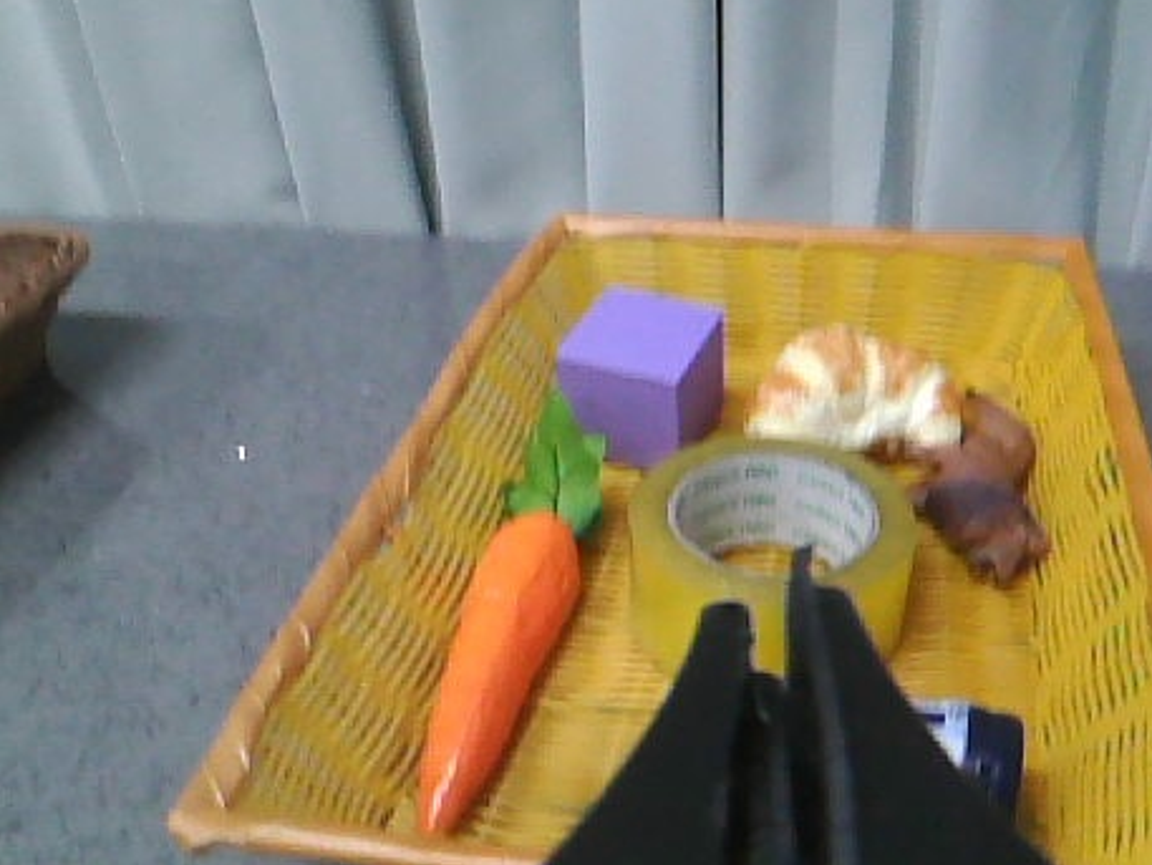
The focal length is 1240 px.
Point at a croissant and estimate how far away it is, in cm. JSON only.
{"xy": [853, 392], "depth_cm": 55.7}
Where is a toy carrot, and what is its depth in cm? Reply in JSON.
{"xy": [500, 649], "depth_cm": 44.2}
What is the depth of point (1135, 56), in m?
0.731
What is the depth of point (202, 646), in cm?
49.5
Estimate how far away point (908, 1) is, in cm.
73.1
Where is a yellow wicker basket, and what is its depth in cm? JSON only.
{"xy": [336, 611], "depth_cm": 42.6}
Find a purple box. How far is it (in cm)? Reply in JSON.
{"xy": [641, 371], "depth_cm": 53.6}
